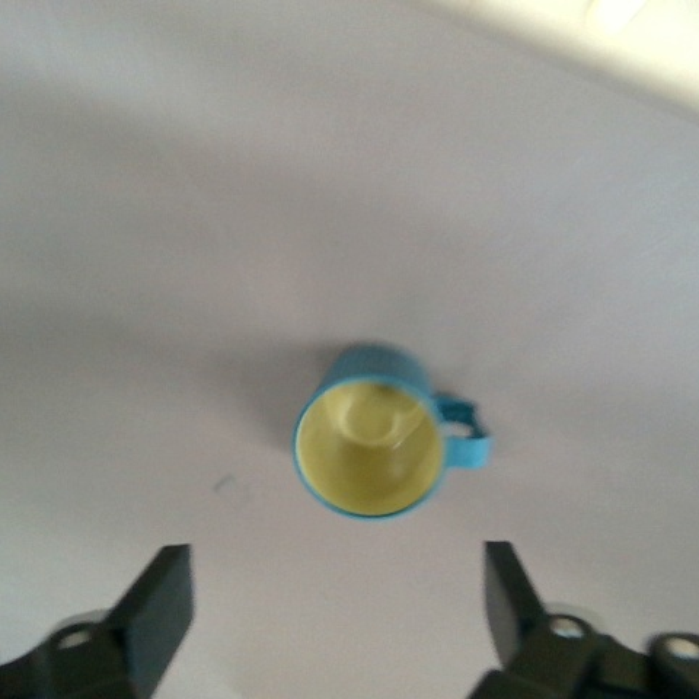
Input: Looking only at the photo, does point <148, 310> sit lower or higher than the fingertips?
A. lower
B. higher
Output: B
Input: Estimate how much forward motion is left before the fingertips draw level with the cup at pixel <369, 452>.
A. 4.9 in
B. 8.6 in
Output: B
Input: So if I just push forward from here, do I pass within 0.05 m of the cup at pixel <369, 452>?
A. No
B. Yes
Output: B
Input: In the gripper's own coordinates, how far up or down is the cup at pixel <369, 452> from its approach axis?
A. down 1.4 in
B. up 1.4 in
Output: A
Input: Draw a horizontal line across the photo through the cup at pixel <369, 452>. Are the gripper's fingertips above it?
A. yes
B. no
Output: B
